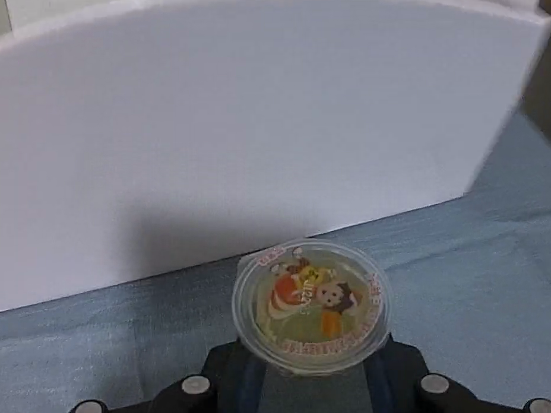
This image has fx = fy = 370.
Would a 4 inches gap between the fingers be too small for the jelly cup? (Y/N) N
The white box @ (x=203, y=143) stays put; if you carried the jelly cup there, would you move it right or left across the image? left
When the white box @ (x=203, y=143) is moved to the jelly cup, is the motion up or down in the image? down
